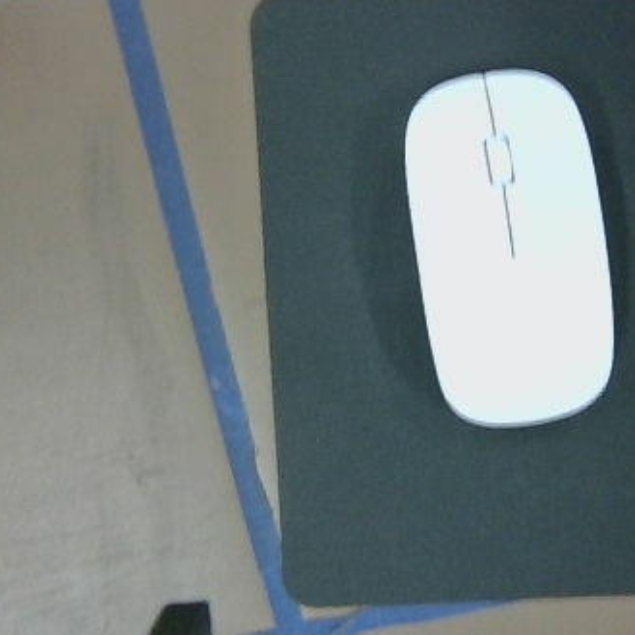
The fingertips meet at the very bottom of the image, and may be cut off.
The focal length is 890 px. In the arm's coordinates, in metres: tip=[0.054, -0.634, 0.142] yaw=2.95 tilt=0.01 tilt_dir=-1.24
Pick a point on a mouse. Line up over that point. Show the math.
Mouse: pixel (500, 182)
Where the gripper would land: (452, 429)
Gap right in the image ≈ 0.015 m
Gap up in the image ≈ 0.082 m
Image right, in the arm's axes = (cos(yaw), sin(yaw)) = (cos(2.95), sin(2.95)) = (-0.982, 0.190)
Image up, in the arm's axes = (-sin(yaw), cos(yaw)) = (-0.190, -0.982)
Move = gap right * image right + gap up * image up = 0.015 * (-0.982, 0.190) + 0.082 * (-0.190, -0.982) = (-0.030, -0.078) m
Target = tip + move = (0.054, -0.634) + (-0.030, -0.078) = (0.024, -0.712) m
Distance to move = sqrt((-0.030)^2 + (-0.078)^2) = 0.084 m
Lined up already (within 0.02 m)? 0.084 >= 0.02, so no
